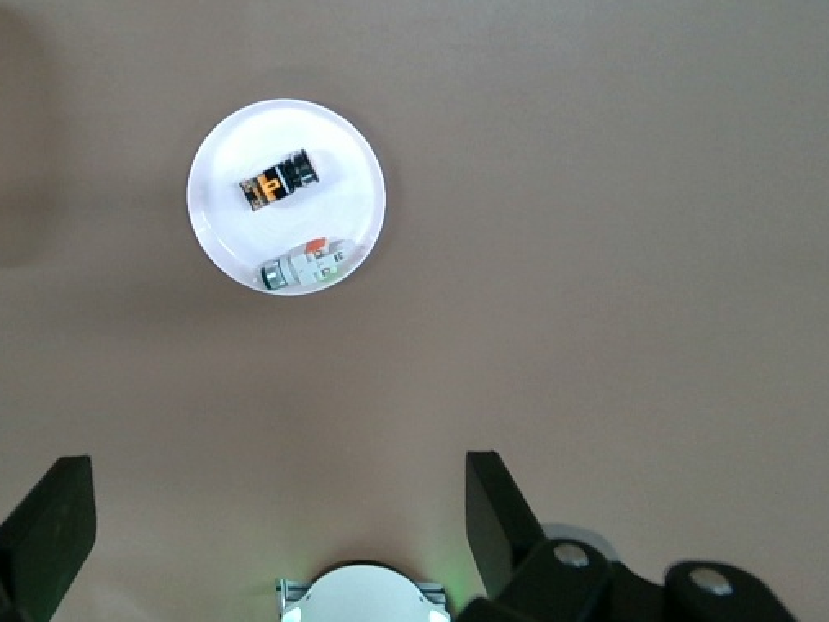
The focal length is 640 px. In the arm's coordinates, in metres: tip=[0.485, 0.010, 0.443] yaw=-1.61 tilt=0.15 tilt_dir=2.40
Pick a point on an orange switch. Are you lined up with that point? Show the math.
Orange switch: pixel (280, 182)
Going straight down, the gripper lands at: (349, 191)
Gap right in the picture ≈ -0.060 m
Gap up in the picture ≈ 0.014 m
Picture right, in the arm's axes = (cos(yaw), sin(yaw)) = (cos(-1.61), sin(-1.61)) = (-0.039, -0.999)
Picture up, in the arm's axes = (-sin(yaw), cos(yaw)) = (0.999, -0.039)
Move = gap right · picture right + gap up · picture up = -0.060 · (-0.039, -0.999) + 0.014 · (0.999, -0.039) = (0.016, 0.059) m
Target = tip + move = (0.485, 0.010) + (0.016, 0.059) = (0.501, 0.069) m
Length of the move = √(0.016² + 0.059²) = 0.061 m
Lined up (within 0.02 m)? 0.061 ≥ 0.02, so no
